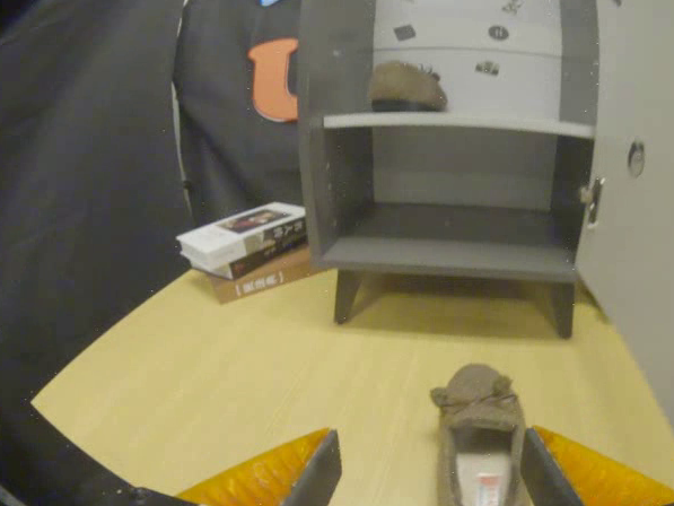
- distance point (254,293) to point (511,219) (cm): 22.1
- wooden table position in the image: (204,391)
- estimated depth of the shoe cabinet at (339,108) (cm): 21.5
